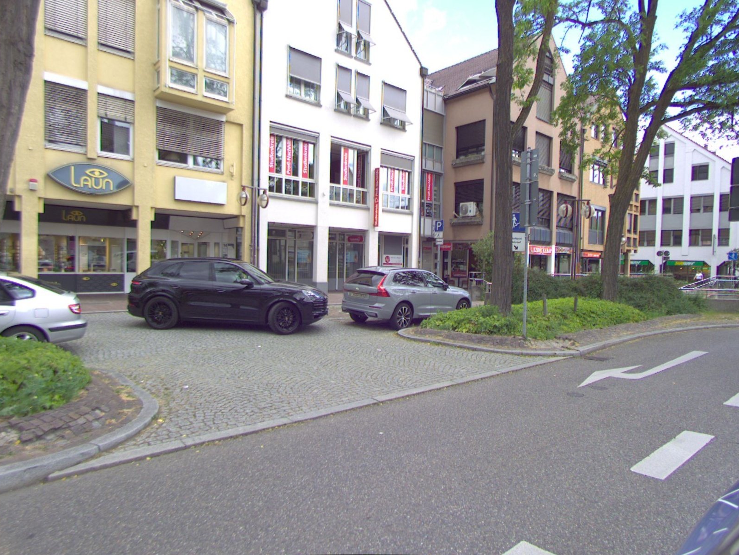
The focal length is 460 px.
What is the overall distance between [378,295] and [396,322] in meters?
0.87

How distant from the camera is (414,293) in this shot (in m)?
12.8

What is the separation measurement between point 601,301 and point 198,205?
46.2 feet

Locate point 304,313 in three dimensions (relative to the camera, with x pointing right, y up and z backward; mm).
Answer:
(-1569, -833, -10999)

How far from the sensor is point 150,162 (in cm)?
1589

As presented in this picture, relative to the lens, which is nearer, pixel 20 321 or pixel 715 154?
pixel 20 321

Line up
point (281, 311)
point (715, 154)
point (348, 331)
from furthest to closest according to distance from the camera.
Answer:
point (715, 154), point (348, 331), point (281, 311)

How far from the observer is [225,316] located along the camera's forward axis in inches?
426

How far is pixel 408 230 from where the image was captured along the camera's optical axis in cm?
2461

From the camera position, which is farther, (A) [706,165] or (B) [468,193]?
(A) [706,165]

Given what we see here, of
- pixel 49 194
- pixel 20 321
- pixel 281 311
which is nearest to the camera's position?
pixel 20 321

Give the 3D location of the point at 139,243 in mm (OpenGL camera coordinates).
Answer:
(-7947, 1142, -15768)

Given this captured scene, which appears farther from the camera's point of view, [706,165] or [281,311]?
[706,165]

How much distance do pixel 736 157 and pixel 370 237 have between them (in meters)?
14.9

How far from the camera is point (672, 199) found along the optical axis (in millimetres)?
52633

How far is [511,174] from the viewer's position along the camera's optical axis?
10953 mm

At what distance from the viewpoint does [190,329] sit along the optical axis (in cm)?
1074

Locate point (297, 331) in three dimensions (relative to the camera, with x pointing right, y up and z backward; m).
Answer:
(-1.78, -1.27, -11.29)

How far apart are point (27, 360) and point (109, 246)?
15296 mm

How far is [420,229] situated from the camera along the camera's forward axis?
27.0 meters

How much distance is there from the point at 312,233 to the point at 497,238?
11976mm

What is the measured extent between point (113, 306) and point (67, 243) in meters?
5.33

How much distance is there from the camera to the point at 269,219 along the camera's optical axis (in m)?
19.1
